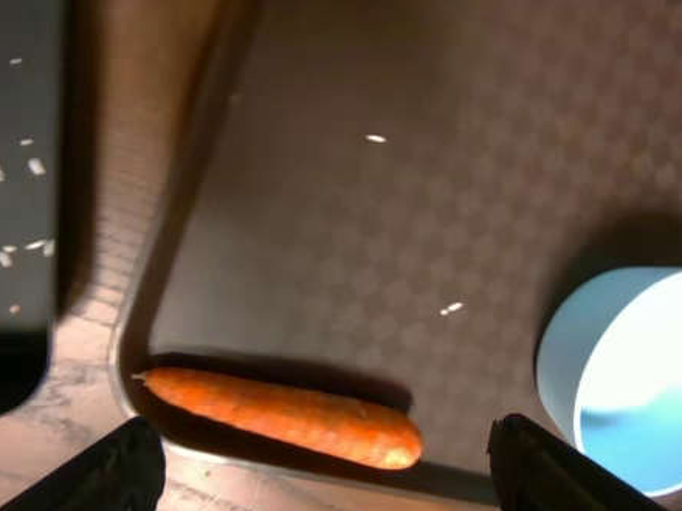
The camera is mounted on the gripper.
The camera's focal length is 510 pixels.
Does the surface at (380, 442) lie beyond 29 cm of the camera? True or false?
False
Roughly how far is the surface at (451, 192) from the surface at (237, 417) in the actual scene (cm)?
14.1
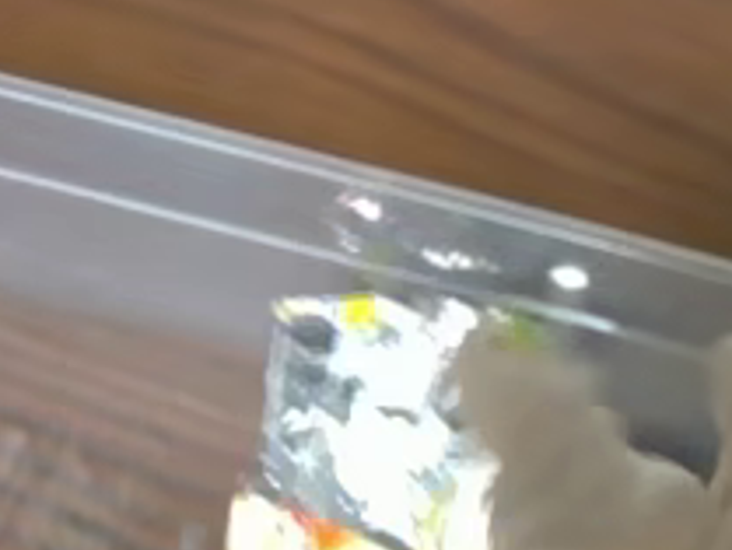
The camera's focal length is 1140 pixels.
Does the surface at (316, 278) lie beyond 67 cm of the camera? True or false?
False
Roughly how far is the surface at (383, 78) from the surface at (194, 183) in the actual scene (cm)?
12.8
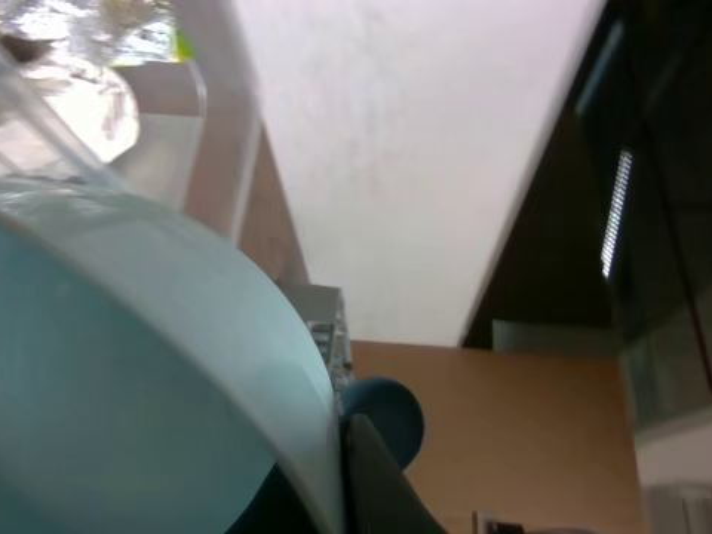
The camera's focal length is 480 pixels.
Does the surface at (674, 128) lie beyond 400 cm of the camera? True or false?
False
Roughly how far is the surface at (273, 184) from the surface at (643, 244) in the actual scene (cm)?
169.8
